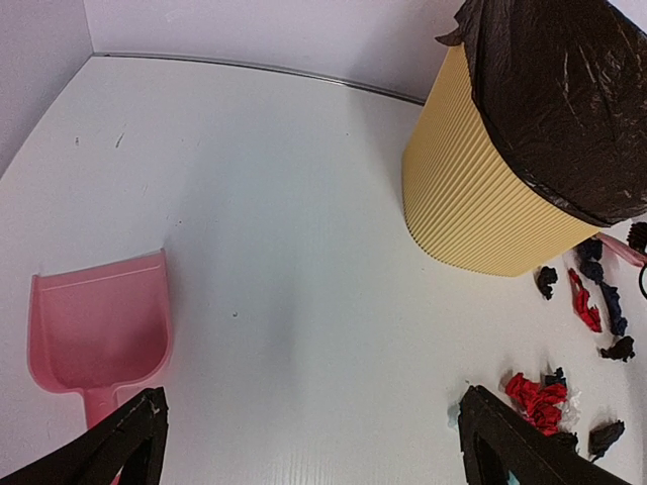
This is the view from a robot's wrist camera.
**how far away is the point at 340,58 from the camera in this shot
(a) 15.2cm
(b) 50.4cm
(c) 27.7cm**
b

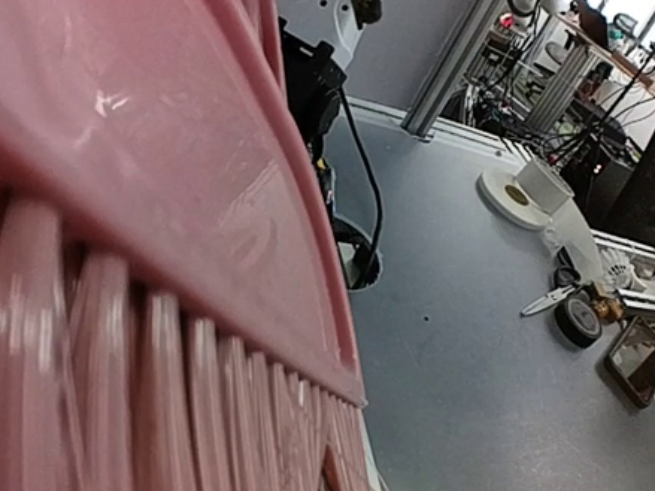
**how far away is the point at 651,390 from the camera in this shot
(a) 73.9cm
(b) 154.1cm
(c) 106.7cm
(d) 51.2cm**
d

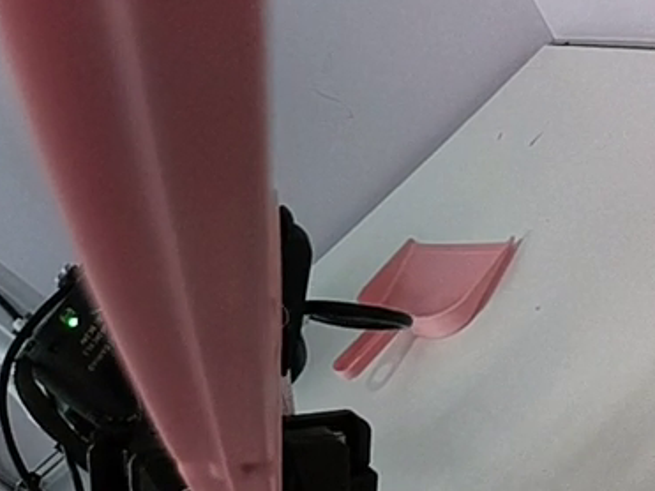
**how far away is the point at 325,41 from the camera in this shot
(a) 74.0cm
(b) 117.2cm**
a

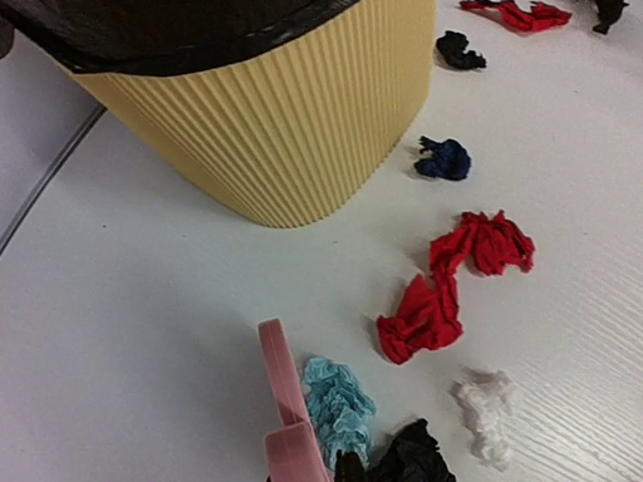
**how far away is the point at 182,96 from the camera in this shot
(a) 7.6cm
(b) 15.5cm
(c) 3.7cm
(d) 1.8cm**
b

